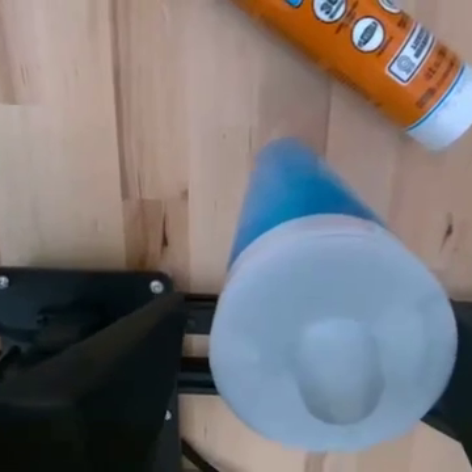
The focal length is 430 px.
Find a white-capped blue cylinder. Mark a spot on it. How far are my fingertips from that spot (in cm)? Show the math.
Where the fingertips would meet: at (303, 314), depth ≈ 11.0 cm
White-capped blue cylinder: at (332, 354), depth ≈ 8.0 cm
Ahead = object depth - fingertip depth = 8.0 - 11.0 = -3.0 cm
Right of the fingertips ≈ 0.3 cm
Down from the fingertips ≈ 0.2 cm
Distance = sqrt(ahead^2 + right^2 + down^2) = sqrt((-3.0)^2 + 0.3^2 + 0.2^2) = 3.0 cm
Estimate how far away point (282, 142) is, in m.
0.281
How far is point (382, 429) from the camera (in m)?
0.086
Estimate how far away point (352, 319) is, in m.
0.079
